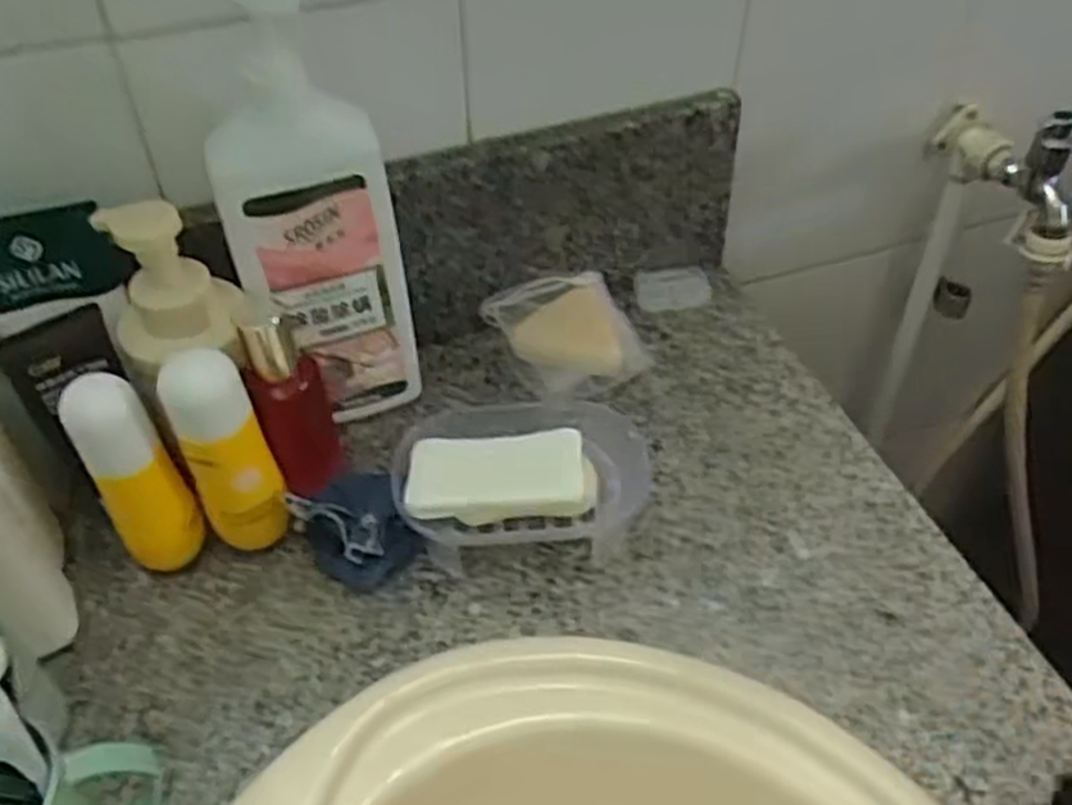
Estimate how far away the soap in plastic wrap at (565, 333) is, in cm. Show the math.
Edges: (534, 279), (602, 392)
Physical span ≈ 10.0 cm
Apparent span = √((602 - 534)² + (392 - 279)²) = 132 px
Focal length ≈ 950 px
Distance from the camera = focal length × physical span / apparent span = 950 × 10.0 / 132 = 72.0 cm
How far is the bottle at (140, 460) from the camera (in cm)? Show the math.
Edges: (80, 375), (186, 567)
Physical span ≈ 13.0 cm
Apparent span = √((186 - 80)² + (567 - 375)²) = 219 px
Distance from the camera = focal length × physical span / apparent span = 950 × 13.0 / 219 = 56.4 cm
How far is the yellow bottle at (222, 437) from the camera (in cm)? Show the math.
Edges: (184, 352), (266, 548)
Physical span ≈ 12.8 cm
Apparent span = √((266 - 184)² + (548 - 352)²) = 212 px
Distance from the camera = focal length × physical span / apparent span = 950 × 12.8 / 212 = 57.4 cm
